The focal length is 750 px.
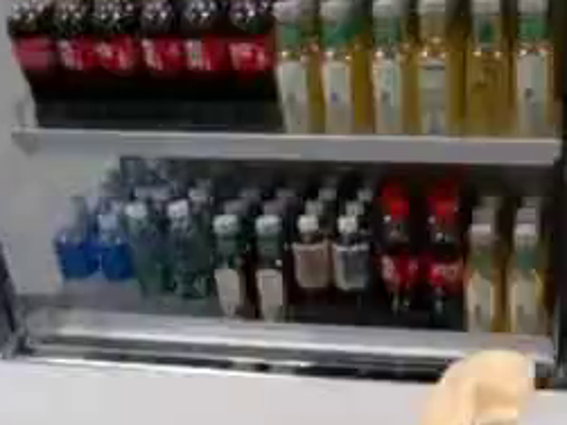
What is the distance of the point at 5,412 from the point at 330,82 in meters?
0.814

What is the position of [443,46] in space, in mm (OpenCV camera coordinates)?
(235, -241, 1098)

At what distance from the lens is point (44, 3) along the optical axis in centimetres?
133.4

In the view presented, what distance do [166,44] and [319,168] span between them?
358mm

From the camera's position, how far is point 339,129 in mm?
1190

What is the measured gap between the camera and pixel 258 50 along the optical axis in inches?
47.43

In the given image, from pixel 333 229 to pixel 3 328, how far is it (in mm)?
1298

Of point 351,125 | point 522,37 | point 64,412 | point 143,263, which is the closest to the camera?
point 64,412

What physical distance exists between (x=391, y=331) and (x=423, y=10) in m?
0.497

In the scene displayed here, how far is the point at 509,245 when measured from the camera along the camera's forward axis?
3.879ft

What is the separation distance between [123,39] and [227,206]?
30.7 cm

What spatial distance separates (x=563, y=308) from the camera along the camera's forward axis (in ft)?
3.572

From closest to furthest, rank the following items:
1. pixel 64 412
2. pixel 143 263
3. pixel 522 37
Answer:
pixel 64 412 < pixel 522 37 < pixel 143 263

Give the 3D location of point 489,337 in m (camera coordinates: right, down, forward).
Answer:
(0.332, 0.202, 1.174)

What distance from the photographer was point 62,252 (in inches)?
56.23

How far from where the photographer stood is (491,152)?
43.02 inches

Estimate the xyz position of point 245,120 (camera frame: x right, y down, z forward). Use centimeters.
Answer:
(-5.3, -14.2, 125.3)

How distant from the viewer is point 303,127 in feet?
3.970

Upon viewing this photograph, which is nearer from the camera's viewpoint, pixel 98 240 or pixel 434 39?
pixel 434 39

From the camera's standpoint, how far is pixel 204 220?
1.347 metres

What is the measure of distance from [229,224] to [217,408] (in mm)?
893

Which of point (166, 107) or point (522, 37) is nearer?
point (522, 37)

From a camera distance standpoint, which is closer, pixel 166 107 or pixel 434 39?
pixel 434 39
